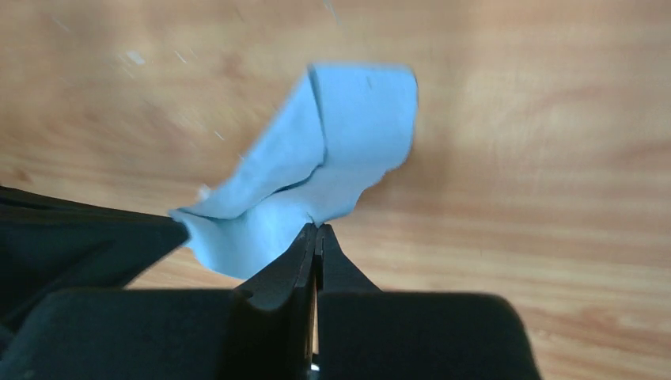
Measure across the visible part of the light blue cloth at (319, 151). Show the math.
True span ≈ 16.4 cm
Edge pixels: (208, 267), (402, 67)
Span in pixels = √((402 - 208)² + (267 - 67)²) = 279 px
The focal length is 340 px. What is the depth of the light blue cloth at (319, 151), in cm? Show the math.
Depth = focal length · true span / span in pixels = 340 · 16.4 / 279 = 20.0 cm
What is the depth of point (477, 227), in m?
0.180
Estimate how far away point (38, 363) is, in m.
0.029
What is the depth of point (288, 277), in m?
0.087
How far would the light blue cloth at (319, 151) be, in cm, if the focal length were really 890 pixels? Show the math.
Depth = focal length · true span / span in pixels = 890 · 16.4 / 279 = 52.3 cm
